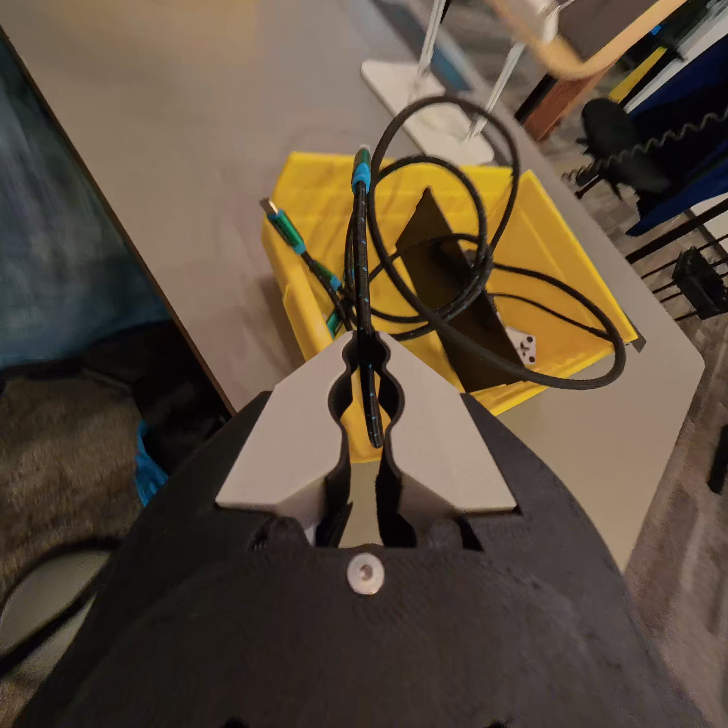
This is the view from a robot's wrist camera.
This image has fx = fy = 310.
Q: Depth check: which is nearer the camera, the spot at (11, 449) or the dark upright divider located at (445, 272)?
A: The dark upright divider located at (445, 272)
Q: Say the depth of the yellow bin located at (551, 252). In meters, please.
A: 0.331 m
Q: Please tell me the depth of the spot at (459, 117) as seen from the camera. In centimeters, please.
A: 53.8 cm
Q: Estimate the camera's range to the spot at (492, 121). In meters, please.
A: 0.268 m
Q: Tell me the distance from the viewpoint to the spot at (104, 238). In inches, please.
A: 11.3 in
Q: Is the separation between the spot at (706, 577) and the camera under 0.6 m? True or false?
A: False
